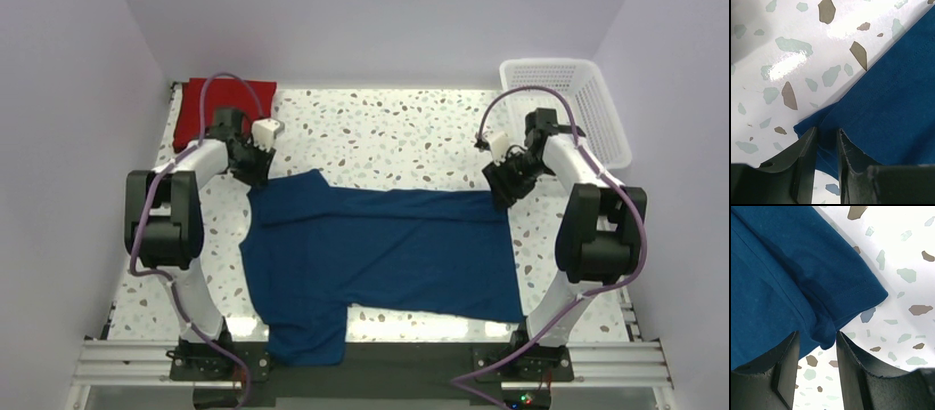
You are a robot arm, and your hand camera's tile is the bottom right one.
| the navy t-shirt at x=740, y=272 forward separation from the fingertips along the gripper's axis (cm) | 7 |
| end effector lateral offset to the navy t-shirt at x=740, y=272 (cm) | left 8 |
